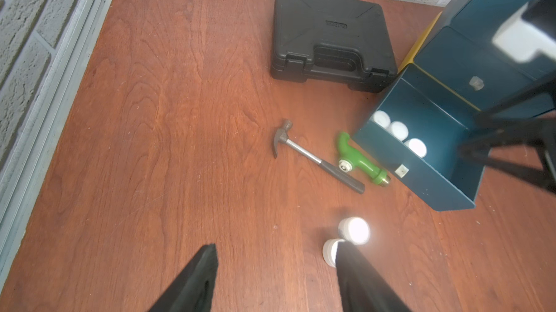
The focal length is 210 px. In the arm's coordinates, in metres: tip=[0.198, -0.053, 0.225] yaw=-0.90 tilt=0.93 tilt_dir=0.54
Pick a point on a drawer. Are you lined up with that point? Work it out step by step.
Drawer: pixel (437, 184)
Spot straight below the gripper: (252, 241)
Error right in the picture ≈ 0.271 m
Error up in the picture ≈ 0.072 m
Picture right, in the arm's axes = (cos(yaw), sin(yaw)) = (cos(-0.90), sin(-0.90)) = (0.622, -0.783)
Picture up, in the arm's axes = (-sin(yaw), cos(yaw)) = (0.783, 0.622)
Move = error right · picture right + error up · picture up = 0.271 · (0.622, -0.783) + 0.072 · (0.783, 0.622) = (0.225, -0.167) m
Goal = tip + move = (0.198, -0.053) + (0.225, -0.167) = (0.423, -0.220) m
Distance to move = √(0.225² + (-0.167)²) = 0.280 m
Lined up (within 0.02 m)? 0.280 ≥ 0.02, so no
